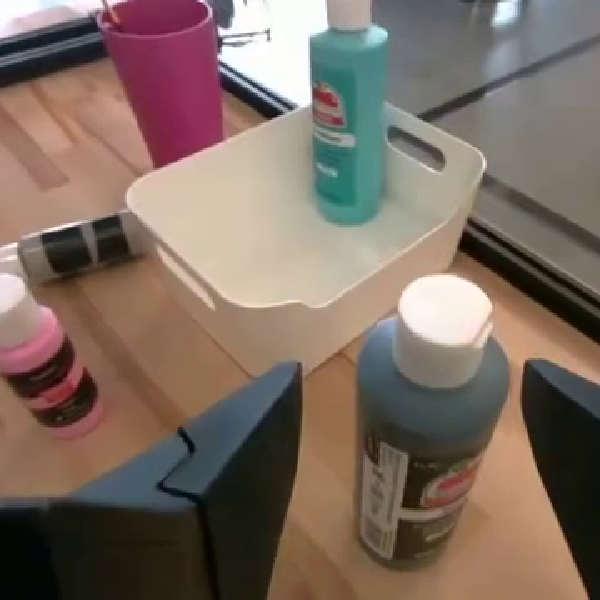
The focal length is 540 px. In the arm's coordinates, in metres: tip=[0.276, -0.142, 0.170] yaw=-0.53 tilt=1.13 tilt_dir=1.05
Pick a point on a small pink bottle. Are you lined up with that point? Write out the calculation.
Small pink bottle: pixel (22, 340)
Spot straight below the gripper: below the picture
Error right in the picture ≈ -0.170 m
Error up in the picture ≈ 0.090 m
Picture right, in the arm's axes = (cos(yaw), sin(yaw)) = (cos(-0.53), sin(-0.53)) = (0.863, -0.506)
Picture up, in the arm's axes = (-sin(yaw), cos(yaw)) = (0.506, 0.863)
Move = error right · picture right + error up · picture up = -0.170 · (0.863, -0.506) + 0.090 · (0.506, 0.863) = (-0.101, 0.164) m
New position = tip + move = (0.276, -0.142) + (-0.101, 0.164) = (0.175, 0.022) m
Distance to move = √((-0.101)² + 0.164²) = 0.193 m
Lined up (within 0.02 m)? 0.193 ≥ 0.02, so no
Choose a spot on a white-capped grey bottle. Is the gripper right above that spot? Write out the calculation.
White-capped grey bottle: pixel (434, 369)
Spot straight below the gripper: below the picture
Error right in the picture ≈ 0.006 m
Error up in the picture ≈ 0.028 m
Picture right, in the arm's axes = (cos(yaw), sin(yaw)) = (cos(-0.53), sin(-0.53)) = (0.863, -0.506)
Picture up, in the arm's axes = (-sin(yaw), cos(yaw)) = (0.506, 0.863)
Move = error right · picture right + error up · picture up = 0.006 · (0.863, -0.506) + 0.028 · (0.506, 0.863) = (0.019, 0.021) m
New position = tip + move = (0.276, -0.142) + (0.019, 0.021) = (0.295, -0.121) m
Distance to move = √(0.019² + 0.021²) = 0.028 m
Lined up (within 0.02 m)? 0.028 ≥ 0.02, so no
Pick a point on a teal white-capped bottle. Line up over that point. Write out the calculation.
Teal white-capped bottle: pixel (349, 47)
Spot straight below the gripper: below the picture
Error right in the picture ≈ -0.027 m
Error up in the picture ≈ 0.266 m
Picture right, in the arm's axes = (cos(yaw), sin(yaw)) = (cos(-0.53), sin(-0.53)) = (0.863, -0.506)
Picture up, in the arm's axes = (-sin(yaw), cos(yaw)) = (0.506, 0.863)
Move = error right · picture right + error up · picture up = -0.027 · (0.863, -0.506) + 0.266 · (0.506, 0.863) = (0.111, 0.243) m
New position = tip + move = (0.276, -0.142) + (0.111, 0.243) = (0.387, 0.101) m
Distance to move = √(0.111² + 0.243²) = 0.267 m
Lined up before moving (within 0.02 m)? 0.267 ≥ 0.02, so no
